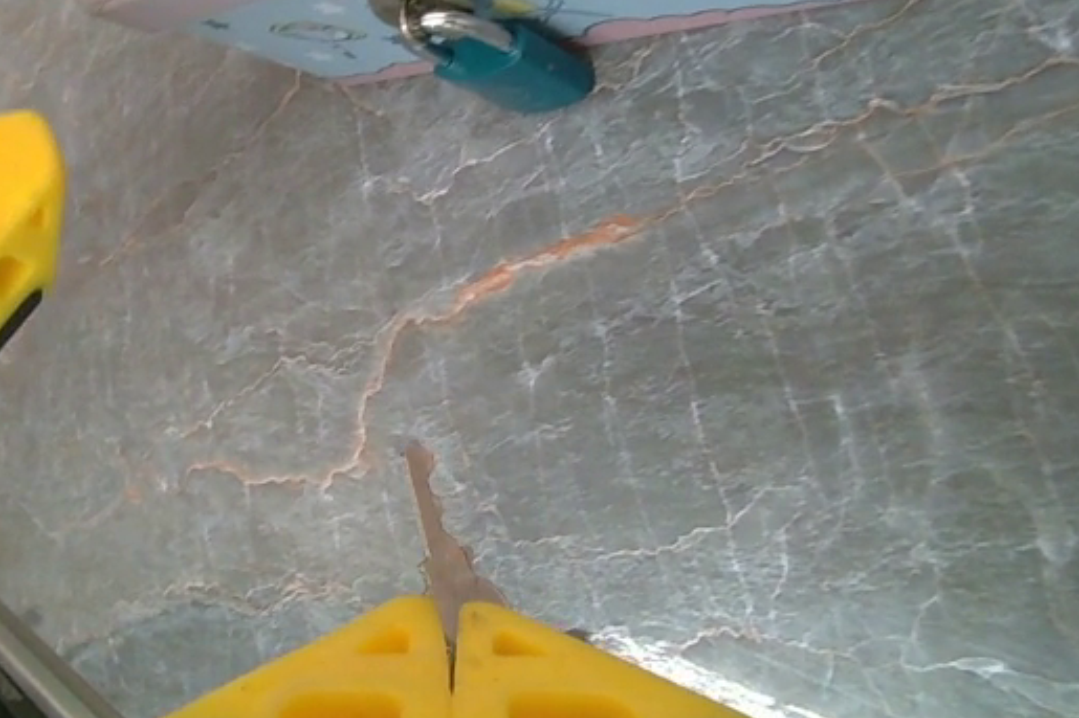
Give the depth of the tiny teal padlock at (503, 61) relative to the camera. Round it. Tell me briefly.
Along the camera's viewing axis, the tiny teal padlock at (503, 61) is 0.16 m out.
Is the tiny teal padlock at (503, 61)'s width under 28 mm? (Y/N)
Y
